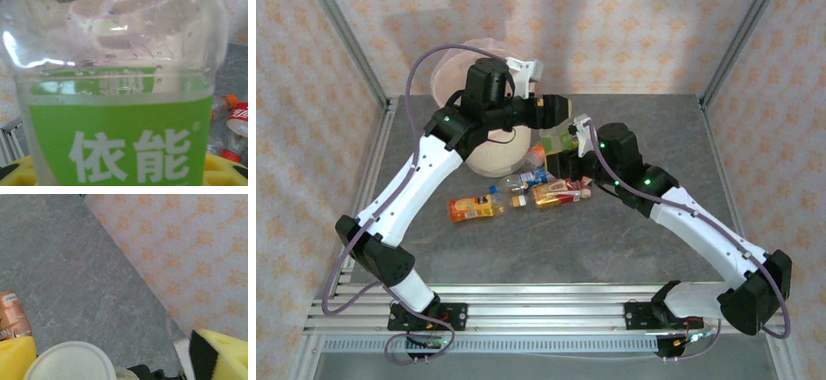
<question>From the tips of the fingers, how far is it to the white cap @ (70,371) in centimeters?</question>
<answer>2 cm.</answer>
